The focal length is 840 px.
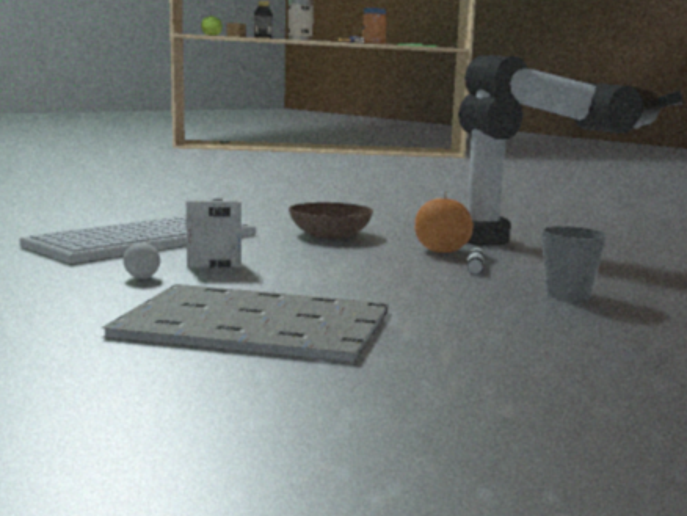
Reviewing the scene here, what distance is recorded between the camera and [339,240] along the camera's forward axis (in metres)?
1.264

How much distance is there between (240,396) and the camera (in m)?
0.674

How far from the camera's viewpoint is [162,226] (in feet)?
4.066

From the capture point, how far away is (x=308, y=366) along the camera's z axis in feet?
2.435

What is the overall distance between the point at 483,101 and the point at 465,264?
260 mm

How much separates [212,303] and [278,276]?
0.553ft

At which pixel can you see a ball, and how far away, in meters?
(141, 261), 0.993 meters

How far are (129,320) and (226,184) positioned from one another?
0.983 meters

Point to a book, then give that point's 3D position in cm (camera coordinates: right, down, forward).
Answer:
(253, 322), at (-8.8, 6.3, 82.8)

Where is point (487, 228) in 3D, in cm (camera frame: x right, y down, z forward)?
(21.7, -4.5, 125.3)

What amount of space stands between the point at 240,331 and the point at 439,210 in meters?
0.457

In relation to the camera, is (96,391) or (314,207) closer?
(96,391)

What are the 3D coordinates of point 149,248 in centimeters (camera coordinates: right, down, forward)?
(-22.7, -1.1, 100.3)

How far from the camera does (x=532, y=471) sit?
1.823 ft

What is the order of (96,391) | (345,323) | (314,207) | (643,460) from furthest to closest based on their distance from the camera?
(314,207) > (345,323) > (96,391) > (643,460)

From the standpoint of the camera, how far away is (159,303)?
882mm

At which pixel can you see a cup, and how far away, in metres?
[571, 261], 0.956 metres

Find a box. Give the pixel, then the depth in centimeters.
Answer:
(214,232), 106.8 centimeters

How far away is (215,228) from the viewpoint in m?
1.067

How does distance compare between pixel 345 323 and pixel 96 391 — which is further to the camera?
pixel 345 323

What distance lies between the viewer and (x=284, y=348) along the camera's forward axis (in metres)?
0.766
